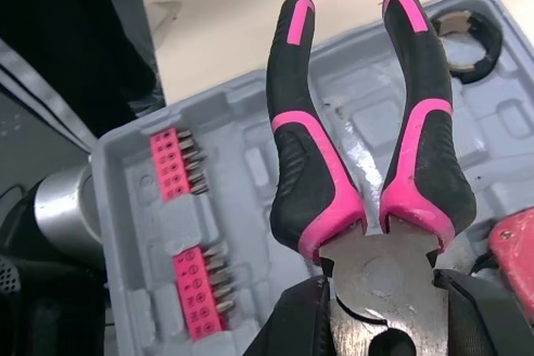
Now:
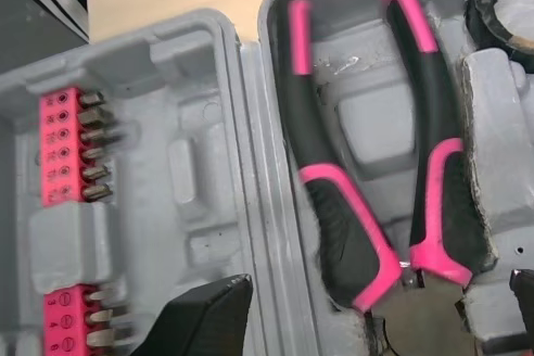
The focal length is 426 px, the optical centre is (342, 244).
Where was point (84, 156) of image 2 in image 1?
[186, 168]
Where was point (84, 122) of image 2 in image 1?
[182, 148]
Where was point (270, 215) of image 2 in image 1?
hidden
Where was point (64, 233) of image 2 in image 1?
[185, 214]
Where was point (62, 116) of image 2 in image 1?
[168, 146]
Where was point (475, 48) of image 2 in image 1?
hidden
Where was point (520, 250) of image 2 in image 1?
[478, 177]
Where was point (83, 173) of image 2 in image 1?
[188, 178]
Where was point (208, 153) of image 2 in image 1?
[269, 158]
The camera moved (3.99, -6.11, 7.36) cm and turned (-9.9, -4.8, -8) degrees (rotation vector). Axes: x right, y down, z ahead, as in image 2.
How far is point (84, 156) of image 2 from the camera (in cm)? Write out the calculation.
In image 1: (186, 168)
Lens distortion: small
Corrected for the turn = (186, 168) rotated by (9.9, 4.8, 8) degrees = (236, 73)
Shift in x = 236 - 84 = 152 px
Pixels from centre = 236 - 342 = -106 px
Depth = (focal length · move right - pixels from centre · move ahead) / shift = (426 · 3.99 - (-106) · 7.36) / 152 = (1699.74 - (-780.16)) / 152 = 2479.9 / 152 = 16.3 cm
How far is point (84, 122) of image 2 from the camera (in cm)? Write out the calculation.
In image 1: (182, 148)
Lens distortion: small
Corrected for the turn = (182, 148) rotated by (9.9, 4.8, 8) degrees = (234, 51)
Shift in x = 234 - 84 = 150 px
Pixels from centre = 234 - 342 = -108 px
Depth = (focal length · move right - pixels from centre · move ahead) / shift = (426 · 3.99 - (-108) · 7.36) / 150 = (1699.74 - (-794.88)) / 150 = 2494.62 / 150 = 16.6 cm
